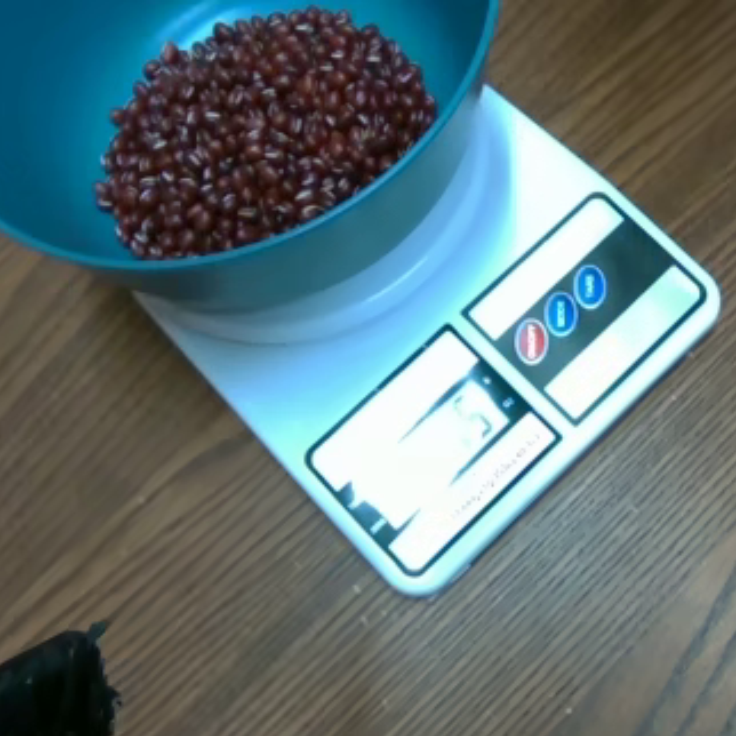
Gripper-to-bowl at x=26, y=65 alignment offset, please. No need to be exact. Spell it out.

Fourteen centimetres left / seven centimetres up

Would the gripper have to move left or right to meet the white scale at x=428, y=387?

Left

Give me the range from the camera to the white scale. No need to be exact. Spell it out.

Twenty-five centimetres

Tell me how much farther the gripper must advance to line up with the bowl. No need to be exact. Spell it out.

Nineteen centimetres

